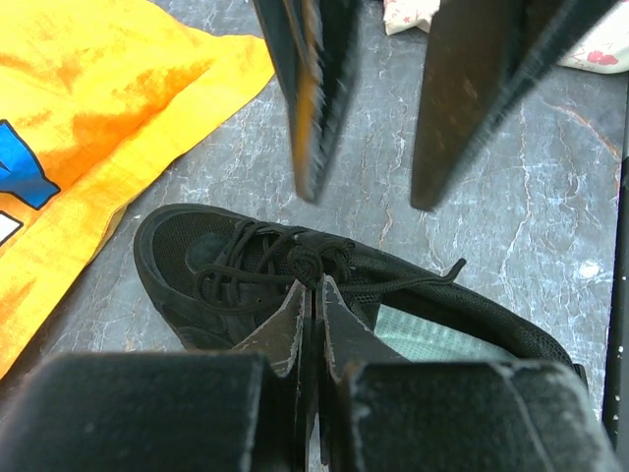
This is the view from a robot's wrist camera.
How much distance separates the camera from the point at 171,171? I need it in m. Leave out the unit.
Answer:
0.357
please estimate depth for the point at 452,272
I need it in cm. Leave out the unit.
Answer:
28.1
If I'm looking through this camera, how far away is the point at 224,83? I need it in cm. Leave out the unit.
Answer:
37.8
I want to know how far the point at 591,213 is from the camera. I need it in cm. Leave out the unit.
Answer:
30.1
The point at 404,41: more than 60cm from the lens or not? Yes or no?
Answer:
no
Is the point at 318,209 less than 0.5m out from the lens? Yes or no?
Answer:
yes
